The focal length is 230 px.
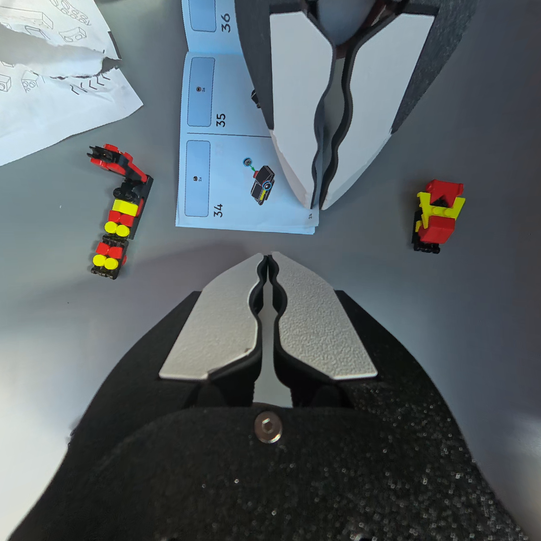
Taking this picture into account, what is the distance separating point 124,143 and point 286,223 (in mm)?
136

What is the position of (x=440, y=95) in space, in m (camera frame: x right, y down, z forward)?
(0.132, -0.136, 0.176)

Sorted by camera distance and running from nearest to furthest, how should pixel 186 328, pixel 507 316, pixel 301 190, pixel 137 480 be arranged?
1. pixel 137 480
2. pixel 186 328
3. pixel 301 190
4. pixel 507 316

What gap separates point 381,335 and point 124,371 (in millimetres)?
80

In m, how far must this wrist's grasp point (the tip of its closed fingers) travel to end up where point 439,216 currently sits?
0.118

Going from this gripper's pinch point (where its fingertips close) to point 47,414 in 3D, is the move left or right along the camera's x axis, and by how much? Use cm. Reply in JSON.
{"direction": "left", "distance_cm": 15.6}

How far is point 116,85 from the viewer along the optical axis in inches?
6.45

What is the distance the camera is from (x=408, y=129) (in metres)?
0.175

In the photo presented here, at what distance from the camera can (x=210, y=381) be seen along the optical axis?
0.063 m

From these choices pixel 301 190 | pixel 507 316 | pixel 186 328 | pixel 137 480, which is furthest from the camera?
pixel 507 316

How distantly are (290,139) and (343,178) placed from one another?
0.038 metres

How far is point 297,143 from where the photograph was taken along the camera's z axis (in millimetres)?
123

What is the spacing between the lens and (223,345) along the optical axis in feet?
0.236

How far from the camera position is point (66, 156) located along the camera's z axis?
169mm

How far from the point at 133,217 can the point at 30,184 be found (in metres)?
0.085

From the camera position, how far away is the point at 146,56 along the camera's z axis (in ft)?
0.571

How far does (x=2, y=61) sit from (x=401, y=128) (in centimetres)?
29.5

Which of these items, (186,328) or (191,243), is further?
(191,243)

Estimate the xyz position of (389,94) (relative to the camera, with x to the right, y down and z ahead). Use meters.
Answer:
(0.055, -0.081, 0.105)

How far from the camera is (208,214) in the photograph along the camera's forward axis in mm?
168

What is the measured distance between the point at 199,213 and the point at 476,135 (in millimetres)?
220

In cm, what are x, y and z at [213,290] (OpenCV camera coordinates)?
(-2.4, 0.9, 9.4)

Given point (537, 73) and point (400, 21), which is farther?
point (537, 73)

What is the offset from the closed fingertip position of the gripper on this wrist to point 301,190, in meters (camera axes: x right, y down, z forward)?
(0.020, -0.042, 0.002)

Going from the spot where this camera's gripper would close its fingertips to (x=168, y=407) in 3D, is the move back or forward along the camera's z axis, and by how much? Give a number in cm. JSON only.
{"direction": "back", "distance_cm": 8.7}

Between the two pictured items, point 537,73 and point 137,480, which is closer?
point 137,480

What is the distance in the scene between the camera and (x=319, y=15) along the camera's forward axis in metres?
0.105
